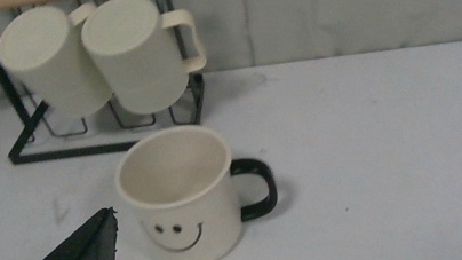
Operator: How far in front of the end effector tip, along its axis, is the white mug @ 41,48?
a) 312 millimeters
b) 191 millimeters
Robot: a
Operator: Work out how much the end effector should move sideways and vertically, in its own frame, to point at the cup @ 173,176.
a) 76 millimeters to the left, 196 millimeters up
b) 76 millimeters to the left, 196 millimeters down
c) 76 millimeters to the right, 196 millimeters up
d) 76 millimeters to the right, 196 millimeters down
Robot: b
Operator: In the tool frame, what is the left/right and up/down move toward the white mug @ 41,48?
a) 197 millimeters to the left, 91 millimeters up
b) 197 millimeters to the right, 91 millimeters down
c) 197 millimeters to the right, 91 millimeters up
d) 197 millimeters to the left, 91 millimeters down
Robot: d
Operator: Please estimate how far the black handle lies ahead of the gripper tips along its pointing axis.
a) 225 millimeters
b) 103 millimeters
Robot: a
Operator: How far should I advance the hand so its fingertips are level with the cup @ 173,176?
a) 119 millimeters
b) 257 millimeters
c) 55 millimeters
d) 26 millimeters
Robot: b
